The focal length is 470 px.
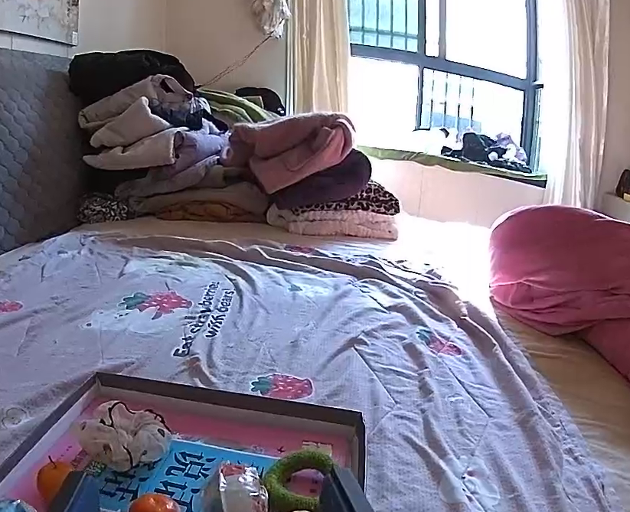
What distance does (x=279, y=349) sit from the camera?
24.99 inches

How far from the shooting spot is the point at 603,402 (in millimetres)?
601

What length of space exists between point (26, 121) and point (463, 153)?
2.625m

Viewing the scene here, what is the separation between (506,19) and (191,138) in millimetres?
3077

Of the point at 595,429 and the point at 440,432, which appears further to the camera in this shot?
the point at 595,429

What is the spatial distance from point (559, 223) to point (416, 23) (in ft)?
9.915

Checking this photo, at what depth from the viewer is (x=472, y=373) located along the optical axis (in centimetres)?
62.4

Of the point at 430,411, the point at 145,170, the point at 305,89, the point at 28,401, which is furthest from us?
the point at 305,89

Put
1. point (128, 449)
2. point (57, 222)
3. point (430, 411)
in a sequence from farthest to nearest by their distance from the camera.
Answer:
1. point (57, 222)
2. point (430, 411)
3. point (128, 449)

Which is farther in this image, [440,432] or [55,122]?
[55,122]

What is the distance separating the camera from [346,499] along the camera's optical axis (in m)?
0.097

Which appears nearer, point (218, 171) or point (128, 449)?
point (128, 449)

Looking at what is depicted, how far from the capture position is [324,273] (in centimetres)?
93.6

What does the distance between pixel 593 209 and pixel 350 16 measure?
2.165 meters

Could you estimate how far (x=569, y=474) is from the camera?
42.5 cm

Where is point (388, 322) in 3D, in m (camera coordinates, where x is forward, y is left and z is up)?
(0.745, -0.119, -0.102)

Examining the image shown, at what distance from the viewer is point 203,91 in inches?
76.48

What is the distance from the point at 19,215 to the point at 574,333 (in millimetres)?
1347

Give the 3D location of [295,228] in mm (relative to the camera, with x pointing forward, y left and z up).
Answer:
(1333, 52, 78)

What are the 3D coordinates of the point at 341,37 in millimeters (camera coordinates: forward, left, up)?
(2574, -214, 1298)

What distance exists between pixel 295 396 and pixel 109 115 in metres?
1.241

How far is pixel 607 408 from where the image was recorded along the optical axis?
1.926ft

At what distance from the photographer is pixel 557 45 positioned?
107.02 inches
